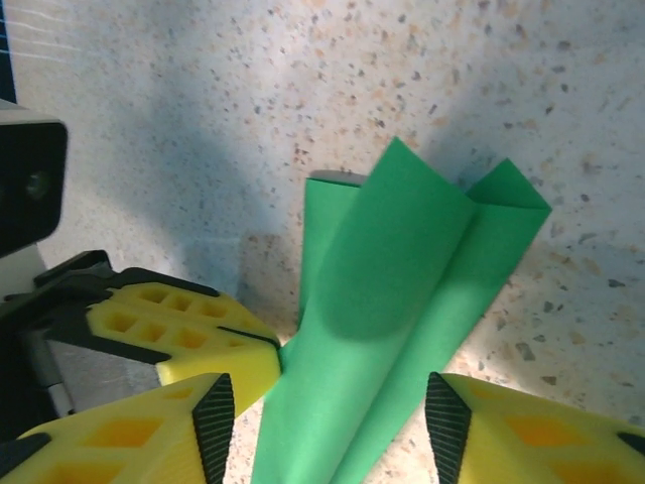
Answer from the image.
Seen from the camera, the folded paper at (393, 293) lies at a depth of 9.8 cm.
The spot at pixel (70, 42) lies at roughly 30.4 cm from the camera.
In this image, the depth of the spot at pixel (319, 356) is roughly 11.2 cm.
